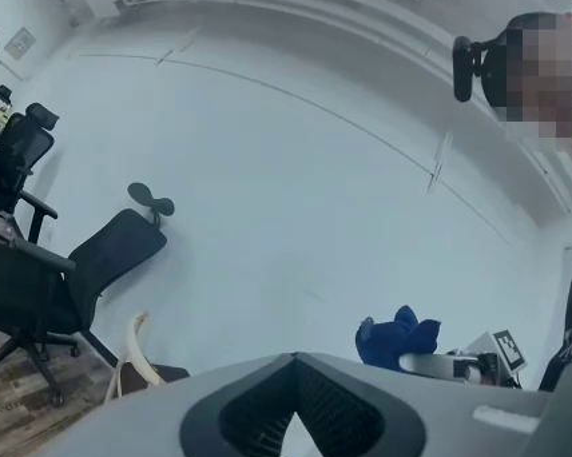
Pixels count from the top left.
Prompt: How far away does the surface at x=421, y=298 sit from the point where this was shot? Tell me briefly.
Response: The distance between the lens and the surface at x=421, y=298 is 99 centimetres.

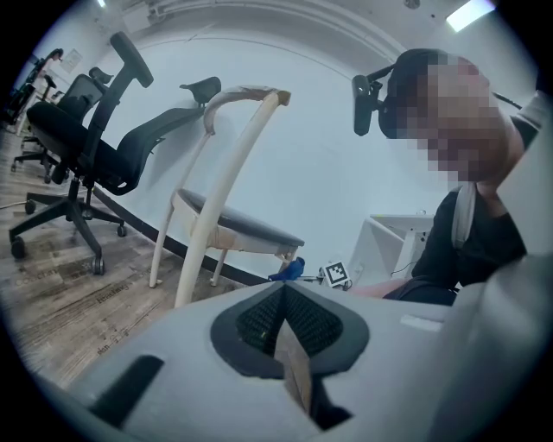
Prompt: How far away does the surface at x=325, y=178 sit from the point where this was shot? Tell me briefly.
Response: The distance between the lens and the surface at x=325, y=178 is 85 centimetres.

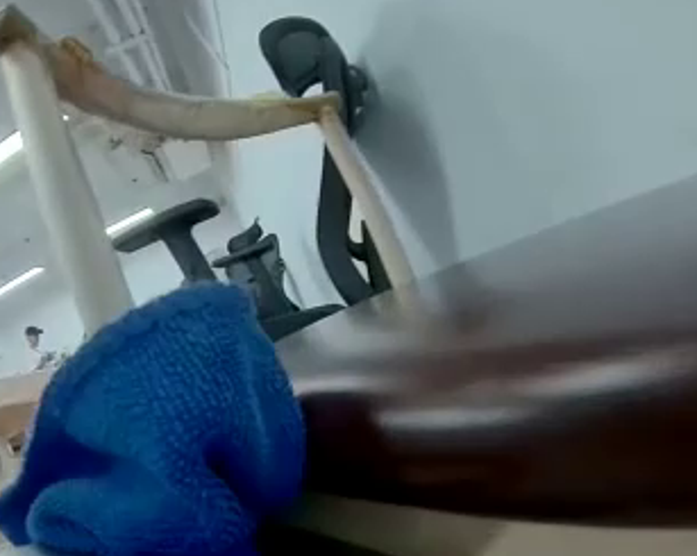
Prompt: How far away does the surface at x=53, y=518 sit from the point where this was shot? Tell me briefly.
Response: The distance between the lens and the surface at x=53, y=518 is 4 centimetres.

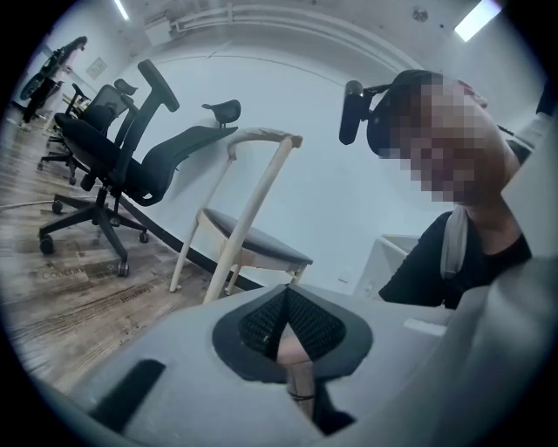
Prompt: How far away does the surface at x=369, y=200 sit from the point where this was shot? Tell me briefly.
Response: The distance between the lens and the surface at x=369, y=200 is 91 centimetres.

